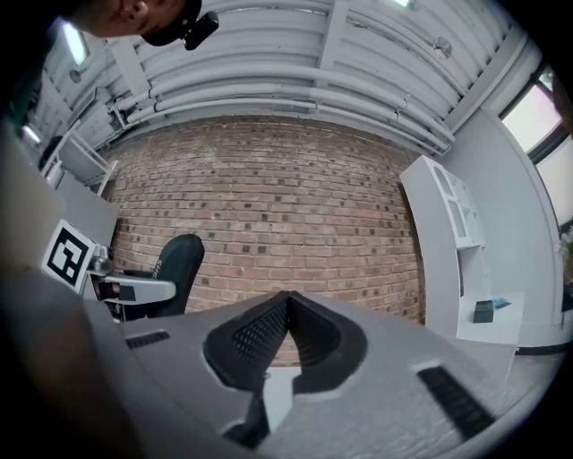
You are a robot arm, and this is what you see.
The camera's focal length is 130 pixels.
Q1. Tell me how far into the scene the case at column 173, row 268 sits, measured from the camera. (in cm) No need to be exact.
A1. about 15 centimeters

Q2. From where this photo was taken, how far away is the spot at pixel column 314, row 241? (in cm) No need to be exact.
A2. about 70 centimeters

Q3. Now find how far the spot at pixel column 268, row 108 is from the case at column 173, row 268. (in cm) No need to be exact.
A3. about 155 centimeters

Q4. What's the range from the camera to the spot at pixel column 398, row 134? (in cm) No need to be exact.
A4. about 111 centimeters

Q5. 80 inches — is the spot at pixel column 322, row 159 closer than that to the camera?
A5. yep

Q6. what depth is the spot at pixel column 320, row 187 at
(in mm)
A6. about 812 millimeters

